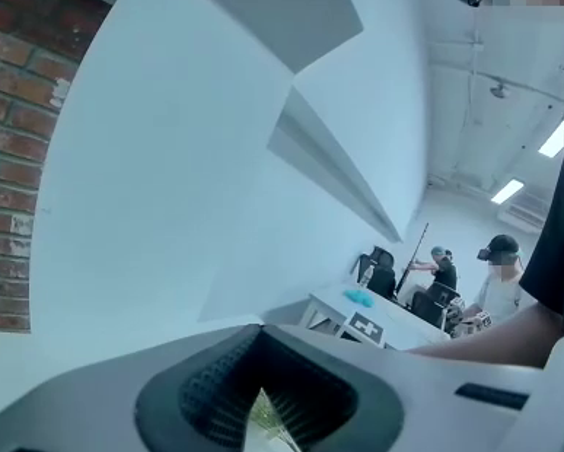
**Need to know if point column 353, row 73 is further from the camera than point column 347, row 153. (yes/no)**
No

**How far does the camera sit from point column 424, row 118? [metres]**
Around 2.17 m

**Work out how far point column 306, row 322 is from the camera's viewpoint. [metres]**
Around 1.29 m

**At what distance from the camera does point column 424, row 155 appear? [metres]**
Around 2.93 m

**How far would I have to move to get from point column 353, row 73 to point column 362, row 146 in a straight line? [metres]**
Around 0.37 m

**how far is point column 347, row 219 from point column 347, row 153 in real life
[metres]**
Around 0.85 m

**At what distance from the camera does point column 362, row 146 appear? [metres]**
Around 1.05 m

